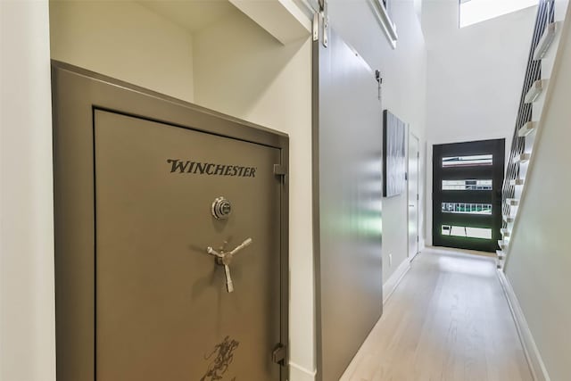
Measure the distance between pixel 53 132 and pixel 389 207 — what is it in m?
2.82

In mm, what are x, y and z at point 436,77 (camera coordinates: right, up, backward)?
(3133, 2347, -5105)

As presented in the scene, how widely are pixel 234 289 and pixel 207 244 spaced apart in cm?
28

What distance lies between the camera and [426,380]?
59.8 inches

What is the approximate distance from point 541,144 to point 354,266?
142 cm

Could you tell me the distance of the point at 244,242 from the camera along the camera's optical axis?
113 cm

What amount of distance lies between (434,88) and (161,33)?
5.27 meters

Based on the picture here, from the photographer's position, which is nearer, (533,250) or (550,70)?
(550,70)

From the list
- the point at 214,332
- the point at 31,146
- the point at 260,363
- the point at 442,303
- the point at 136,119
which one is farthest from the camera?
the point at 442,303

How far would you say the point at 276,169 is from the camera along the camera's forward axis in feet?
4.40

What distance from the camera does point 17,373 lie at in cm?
52

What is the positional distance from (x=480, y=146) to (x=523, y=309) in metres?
3.62

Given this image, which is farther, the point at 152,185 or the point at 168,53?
the point at 168,53

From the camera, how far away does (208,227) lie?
1011 millimetres

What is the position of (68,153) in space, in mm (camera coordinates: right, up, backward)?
(-566, 95, -642)

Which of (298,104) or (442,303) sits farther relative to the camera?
(442,303)

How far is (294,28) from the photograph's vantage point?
4.21 feet

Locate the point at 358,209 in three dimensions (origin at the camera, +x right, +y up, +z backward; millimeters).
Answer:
(524, -135, -1776)

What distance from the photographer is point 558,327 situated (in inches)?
49.3

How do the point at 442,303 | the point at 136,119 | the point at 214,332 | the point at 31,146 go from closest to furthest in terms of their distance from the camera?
the point at 31,146 → the point at 136,119 → the point at 214,332 → the point at 442,303

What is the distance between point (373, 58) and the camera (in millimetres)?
2297

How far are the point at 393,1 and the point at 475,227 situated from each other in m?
4.07

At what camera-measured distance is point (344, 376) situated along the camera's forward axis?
1.57 meters
